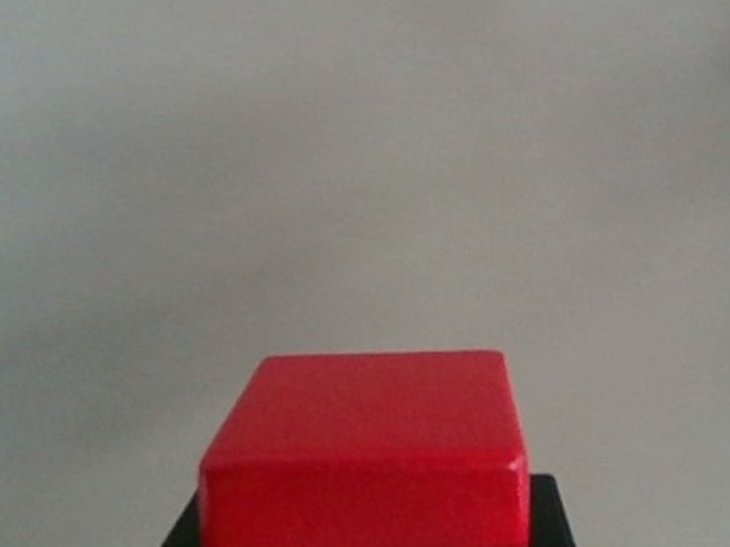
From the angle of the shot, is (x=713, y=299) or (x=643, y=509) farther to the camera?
(x=643, y=509)

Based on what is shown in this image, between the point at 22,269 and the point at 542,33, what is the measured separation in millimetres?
249

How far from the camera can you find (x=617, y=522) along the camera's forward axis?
1.439 feet

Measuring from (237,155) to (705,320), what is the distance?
0.236 m

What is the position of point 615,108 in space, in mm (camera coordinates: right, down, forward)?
(112, -74, 359)

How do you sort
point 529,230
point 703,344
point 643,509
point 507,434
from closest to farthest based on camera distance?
point 507,434 → point 529,230 → point 703,344 → point 643,509

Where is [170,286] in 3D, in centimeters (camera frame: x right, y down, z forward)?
(-8.6, 0.5, 38.3)

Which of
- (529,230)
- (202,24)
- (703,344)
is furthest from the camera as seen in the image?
(703,344)

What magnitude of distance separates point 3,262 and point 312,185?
13.9 centimetres

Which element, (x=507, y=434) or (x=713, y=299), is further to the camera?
(x=713, y=299)

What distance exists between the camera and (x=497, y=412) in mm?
143

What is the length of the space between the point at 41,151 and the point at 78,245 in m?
0.044

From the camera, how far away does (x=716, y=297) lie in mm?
394

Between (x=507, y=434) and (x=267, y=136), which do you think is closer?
(x=507, y=434)

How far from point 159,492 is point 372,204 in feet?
0.582

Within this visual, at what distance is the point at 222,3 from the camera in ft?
1.110

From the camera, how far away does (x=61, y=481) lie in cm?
41.7

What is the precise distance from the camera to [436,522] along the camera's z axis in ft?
0.426

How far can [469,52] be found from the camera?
1.142 ft

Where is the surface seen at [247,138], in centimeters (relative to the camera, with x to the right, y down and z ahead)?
(-5.0, -5.9, 35.9)

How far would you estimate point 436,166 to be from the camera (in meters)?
0.366

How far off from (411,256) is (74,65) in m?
0.165

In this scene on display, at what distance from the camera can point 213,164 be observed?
363mm
